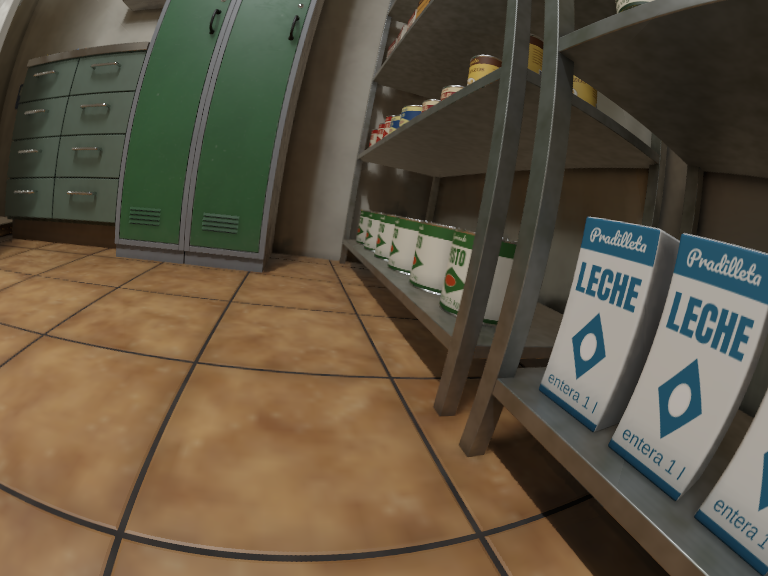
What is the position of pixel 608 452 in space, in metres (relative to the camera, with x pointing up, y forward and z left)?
(-0.145, 0.221, -0.197)

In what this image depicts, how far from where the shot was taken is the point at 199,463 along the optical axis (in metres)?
0.28

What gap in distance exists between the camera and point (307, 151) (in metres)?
1.46

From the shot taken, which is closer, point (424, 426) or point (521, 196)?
point (424, 426)

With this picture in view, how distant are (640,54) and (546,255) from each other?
0.25m

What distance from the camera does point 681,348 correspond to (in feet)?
0.59

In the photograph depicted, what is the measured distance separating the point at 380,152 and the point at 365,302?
0.58m

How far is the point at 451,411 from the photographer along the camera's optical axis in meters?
0.47

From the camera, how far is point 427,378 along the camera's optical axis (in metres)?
0.58

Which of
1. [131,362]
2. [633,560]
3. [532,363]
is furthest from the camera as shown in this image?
[532,363]

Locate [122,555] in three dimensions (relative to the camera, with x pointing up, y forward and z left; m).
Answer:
(-0.213, 0.143, 0.208)

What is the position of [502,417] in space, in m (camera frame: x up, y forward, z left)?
(-0.207, 0.481, -0.189)

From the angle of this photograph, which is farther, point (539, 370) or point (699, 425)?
point (539, 370)

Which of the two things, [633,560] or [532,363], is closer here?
[633,560]

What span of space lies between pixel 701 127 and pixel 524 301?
37.0 cm

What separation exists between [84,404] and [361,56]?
1725mm

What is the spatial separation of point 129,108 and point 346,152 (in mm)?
1012

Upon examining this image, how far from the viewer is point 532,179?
1.051 ft

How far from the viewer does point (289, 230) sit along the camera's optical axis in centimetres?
153.6

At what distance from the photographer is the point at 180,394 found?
0.38 meters

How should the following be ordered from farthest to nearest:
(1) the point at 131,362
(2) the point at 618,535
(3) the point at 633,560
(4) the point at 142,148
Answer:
(4) the point at 142,148 → (1) the point at 131,362 → (2) the point at 618,535 → (3) the point at 633,560

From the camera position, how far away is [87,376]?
1.101ft

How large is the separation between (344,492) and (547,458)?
0.28 meters
